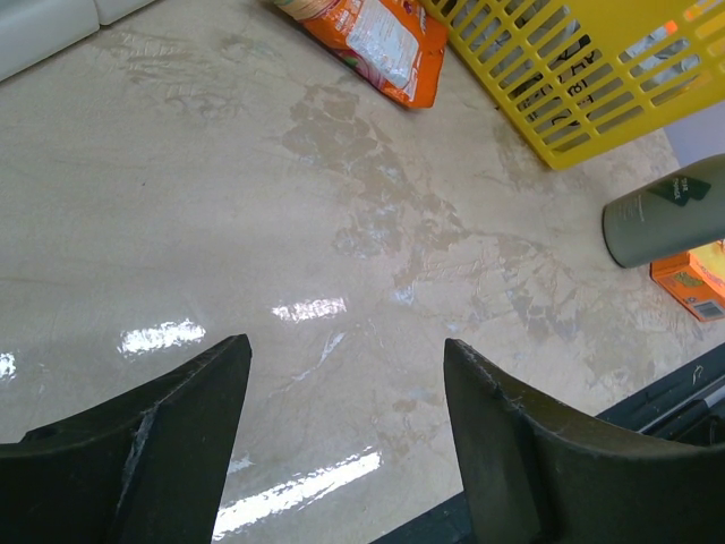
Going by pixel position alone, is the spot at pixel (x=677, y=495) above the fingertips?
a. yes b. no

b

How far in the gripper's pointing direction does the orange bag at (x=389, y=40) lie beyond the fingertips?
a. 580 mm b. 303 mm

b

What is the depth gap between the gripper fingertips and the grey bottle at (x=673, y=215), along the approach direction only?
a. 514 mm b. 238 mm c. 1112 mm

b

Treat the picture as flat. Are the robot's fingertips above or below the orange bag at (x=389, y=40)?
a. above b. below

b

